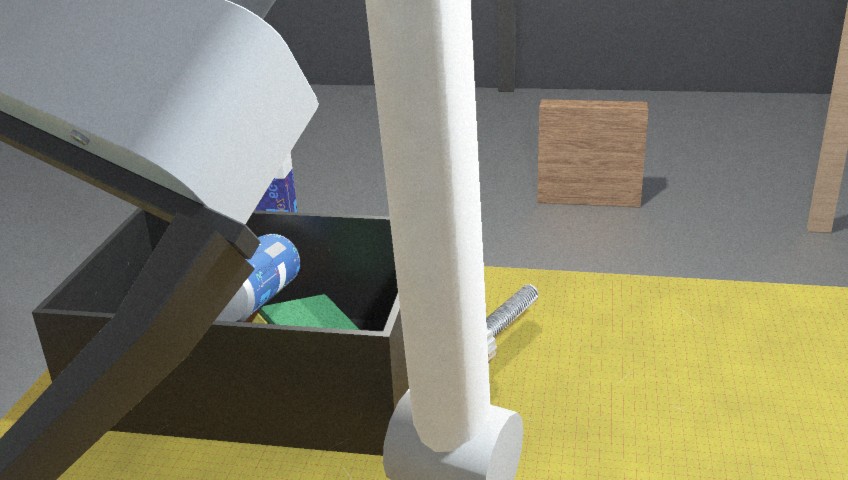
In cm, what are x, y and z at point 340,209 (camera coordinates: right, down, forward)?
(-29.4, -10.7, 317.6)

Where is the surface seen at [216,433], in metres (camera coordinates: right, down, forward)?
(-0.177, 0.165, 0.767)

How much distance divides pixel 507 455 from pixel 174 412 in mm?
314

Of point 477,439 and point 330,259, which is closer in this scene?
point 477,439

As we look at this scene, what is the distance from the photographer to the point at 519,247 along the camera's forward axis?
2.882 m

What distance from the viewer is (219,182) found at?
22.7 cm

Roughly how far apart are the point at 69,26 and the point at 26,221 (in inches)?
127.52

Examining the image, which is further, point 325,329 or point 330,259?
point 330,259

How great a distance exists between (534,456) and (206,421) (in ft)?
0.908

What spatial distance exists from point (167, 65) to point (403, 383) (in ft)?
1.840

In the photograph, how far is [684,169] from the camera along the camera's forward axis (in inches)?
132.34

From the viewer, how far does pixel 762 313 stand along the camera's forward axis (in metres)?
0.910

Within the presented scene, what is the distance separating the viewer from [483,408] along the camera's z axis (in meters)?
0.571

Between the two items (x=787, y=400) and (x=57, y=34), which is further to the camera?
(x=787, y=400)

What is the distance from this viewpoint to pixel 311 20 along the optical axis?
426.3cm

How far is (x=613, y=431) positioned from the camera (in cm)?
76.2

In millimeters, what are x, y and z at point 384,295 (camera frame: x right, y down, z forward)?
(-40, 56, 905)

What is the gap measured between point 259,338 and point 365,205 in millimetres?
2496

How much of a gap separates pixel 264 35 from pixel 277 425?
1.875ft

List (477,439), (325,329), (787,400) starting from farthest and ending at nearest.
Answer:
(787,400) → (325,329) → (477,439)

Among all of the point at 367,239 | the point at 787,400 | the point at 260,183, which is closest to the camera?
the point at 260,183

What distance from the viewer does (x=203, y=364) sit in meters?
0.733

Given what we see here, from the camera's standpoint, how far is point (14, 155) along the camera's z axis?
12.294ft
